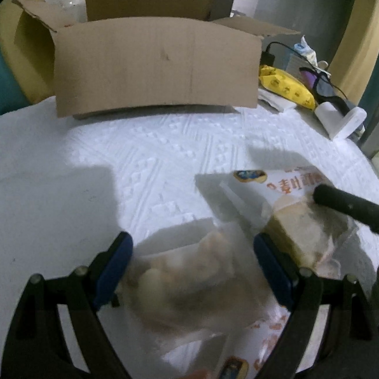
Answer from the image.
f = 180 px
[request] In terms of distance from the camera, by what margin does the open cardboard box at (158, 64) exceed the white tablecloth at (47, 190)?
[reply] The extra depth of the open cardboard box at (158, 64) over the white tablecloth at (47, 190) is 3.0 cm.
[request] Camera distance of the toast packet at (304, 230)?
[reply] The camera is separated from the toast packet at (304, 230) by 9.9 cm.
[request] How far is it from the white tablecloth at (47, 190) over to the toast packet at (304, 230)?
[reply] The Euclidean distance from the white tablecloth at (47, 190) to the toast packet at (304, 230) measures 21.3 cm.
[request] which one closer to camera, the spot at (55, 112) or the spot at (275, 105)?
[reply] From the camera's viewpoint, the closer of the spot at (55, 112) and the spot at (275, 105) is the spot at (55, 112).
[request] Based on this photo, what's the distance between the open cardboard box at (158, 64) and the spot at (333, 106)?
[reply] The estimated distance from the spot at (333, 106) to the open cardboard box at (158, 64) is 32.6 cm.
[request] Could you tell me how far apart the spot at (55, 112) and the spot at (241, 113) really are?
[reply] The distance of the spot at (55, 112) from the spot at (241, 113) is about 29.8 cm.
